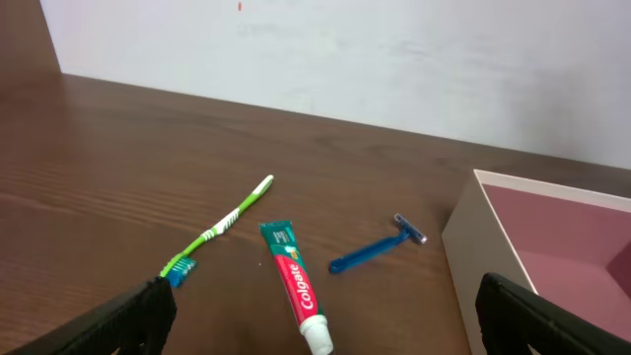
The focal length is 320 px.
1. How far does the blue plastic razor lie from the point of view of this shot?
32.2 cm
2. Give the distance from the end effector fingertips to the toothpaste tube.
23.3 cm
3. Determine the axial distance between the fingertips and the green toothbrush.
14.5 cm
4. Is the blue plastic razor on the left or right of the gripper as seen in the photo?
right
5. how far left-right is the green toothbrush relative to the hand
left by 11.9 cm
